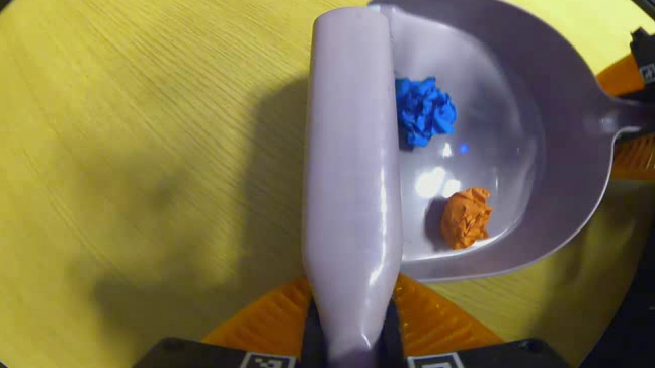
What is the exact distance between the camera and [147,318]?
19.1 cm

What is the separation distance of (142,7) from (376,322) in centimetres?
31.0

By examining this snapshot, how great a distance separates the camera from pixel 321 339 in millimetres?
103

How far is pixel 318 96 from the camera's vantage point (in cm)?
12.4

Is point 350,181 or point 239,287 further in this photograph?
point 239,287

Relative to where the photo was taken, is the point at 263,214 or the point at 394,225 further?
the point at 263,214

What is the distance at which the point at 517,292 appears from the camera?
0.656 feet

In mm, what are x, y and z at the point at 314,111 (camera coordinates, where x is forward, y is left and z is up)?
(124, 5, 32)

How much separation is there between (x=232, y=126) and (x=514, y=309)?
0.252 metres

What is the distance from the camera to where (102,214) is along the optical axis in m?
0.195

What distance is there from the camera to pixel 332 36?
0.128 meters

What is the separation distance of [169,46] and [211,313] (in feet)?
0.730

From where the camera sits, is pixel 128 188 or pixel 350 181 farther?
pixel 128 188

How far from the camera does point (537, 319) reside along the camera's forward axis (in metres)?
0.197

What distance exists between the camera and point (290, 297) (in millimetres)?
130

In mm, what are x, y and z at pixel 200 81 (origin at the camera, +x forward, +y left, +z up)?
(206, 91, 78)

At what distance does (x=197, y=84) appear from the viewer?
0.206 metres

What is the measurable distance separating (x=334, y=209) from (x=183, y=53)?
188 millimetres

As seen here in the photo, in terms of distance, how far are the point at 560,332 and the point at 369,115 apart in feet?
0.871

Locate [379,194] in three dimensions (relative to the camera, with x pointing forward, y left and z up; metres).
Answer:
(0.115, -0.018, -0.005)

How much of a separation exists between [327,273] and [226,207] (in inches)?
4.48
